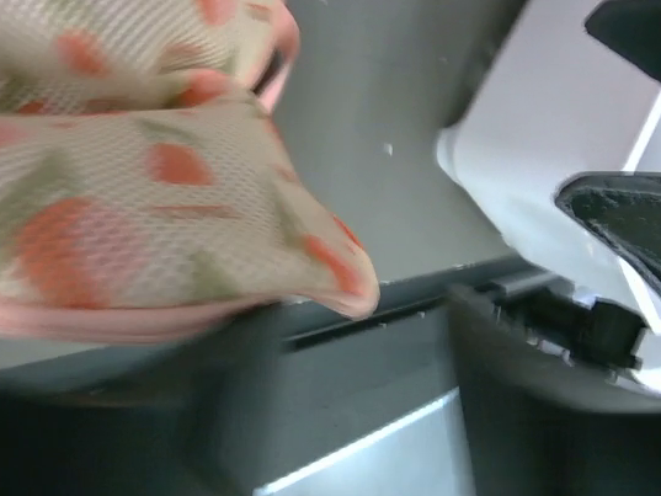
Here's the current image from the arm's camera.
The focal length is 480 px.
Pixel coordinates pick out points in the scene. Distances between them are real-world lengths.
**Tell me the distance between the point at (361, 465) and the point at (252, 10). Tell me briefly.**
Approximately 42.6 cm.

**From the camera's point of view, how much farther is the point at (361, 465) than the point at (252, 10)? Tell me briefly.**
26.7 cm, approximately.

**Work out how far the bag at (143, 170) is from the camera's viewpoint. Tell me briefly.**
Roughly 13.0 cm.

**In terms of distance to the camera, which is greater: the point at (568, 273) or the point at (527, 204)? Answer in a sentence.**
The point at (568, 273) is deeper.

**Would you say the point at (634, 362) lies more than 30 cm from where the camera is? Write 1 for yes and 0 for no.**
1

**Which is farther out, the point at (204, 41) or the point at (172, 459)? Answer in a sentence.**
It's the point at (204, 41).

